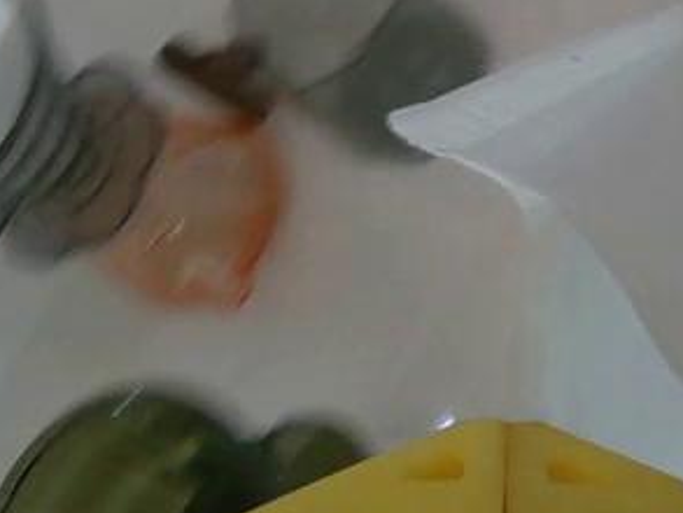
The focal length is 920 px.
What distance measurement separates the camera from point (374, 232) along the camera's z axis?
45.8 centimetres

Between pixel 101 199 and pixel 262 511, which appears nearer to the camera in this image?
pixel 262 511

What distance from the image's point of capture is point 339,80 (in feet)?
1.235

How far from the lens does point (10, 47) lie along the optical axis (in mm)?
346

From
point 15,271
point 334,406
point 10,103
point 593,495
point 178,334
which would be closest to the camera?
point 593,495

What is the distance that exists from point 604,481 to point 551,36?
38.4 centimetres

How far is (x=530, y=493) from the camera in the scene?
7.6 cm

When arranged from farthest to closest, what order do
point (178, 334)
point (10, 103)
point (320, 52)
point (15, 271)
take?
1. point (15, 271)
2. point (178, 334)
3. point (320, 52)
4. point (10, 103)

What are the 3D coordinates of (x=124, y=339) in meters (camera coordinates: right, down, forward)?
(-0.113, 0.042, 0.522)

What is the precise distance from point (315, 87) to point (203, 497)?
0.548 feet

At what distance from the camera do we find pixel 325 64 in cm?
37.8

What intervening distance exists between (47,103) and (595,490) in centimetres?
32.3

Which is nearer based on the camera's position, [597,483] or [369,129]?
[597,483]

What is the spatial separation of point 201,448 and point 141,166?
16.3 cm

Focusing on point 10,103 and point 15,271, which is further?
point 15,271

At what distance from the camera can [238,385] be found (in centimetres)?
47.8

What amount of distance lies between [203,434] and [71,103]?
0.522ft

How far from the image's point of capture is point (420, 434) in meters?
0.423

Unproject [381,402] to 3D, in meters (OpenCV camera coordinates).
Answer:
(0.020, 0.066, 0.437)

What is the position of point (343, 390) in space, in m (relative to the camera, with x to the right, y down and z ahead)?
(0.003, 0.062, 0.448)

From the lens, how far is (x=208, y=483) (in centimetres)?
29.4

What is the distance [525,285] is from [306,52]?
142 millimetres

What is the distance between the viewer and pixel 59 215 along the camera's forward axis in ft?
1.353
